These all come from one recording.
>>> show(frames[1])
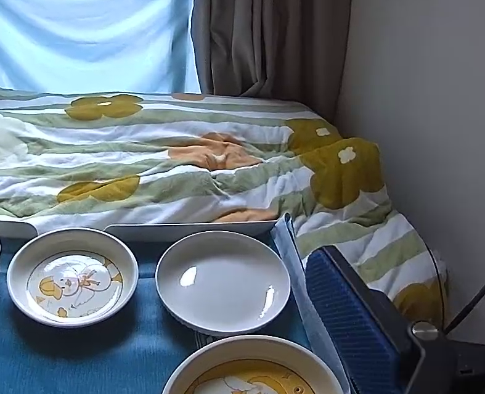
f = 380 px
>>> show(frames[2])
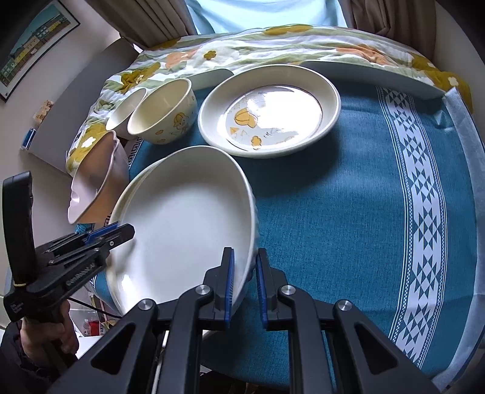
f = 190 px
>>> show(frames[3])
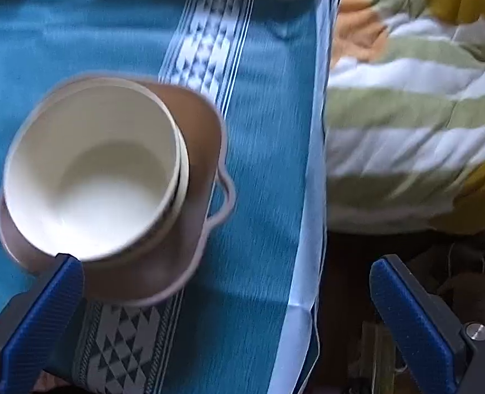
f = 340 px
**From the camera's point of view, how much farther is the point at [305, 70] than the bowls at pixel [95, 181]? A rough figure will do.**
0.06m.

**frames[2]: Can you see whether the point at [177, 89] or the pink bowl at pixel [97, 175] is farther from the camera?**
The pink bowl at pixel [97, 175].

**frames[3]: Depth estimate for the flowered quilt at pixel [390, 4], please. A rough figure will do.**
0.55m.

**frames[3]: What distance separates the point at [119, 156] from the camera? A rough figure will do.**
0.23m.

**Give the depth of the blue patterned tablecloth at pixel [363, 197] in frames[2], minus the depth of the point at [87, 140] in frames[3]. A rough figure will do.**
-0.07m.

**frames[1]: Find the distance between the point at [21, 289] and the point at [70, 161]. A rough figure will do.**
0.64m.

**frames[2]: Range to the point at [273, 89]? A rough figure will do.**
0.23m.

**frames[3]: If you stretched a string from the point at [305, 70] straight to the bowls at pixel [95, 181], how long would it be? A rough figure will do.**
0.20m.

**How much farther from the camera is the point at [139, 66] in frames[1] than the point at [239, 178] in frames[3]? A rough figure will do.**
1.28m.

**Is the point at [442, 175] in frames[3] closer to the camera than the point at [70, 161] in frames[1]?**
Yes.

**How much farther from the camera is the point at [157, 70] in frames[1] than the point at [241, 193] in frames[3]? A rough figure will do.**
1.32m.

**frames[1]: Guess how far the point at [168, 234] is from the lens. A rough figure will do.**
0.56m.

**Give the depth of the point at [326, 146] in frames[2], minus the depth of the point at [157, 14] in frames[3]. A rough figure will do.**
-0.13m.

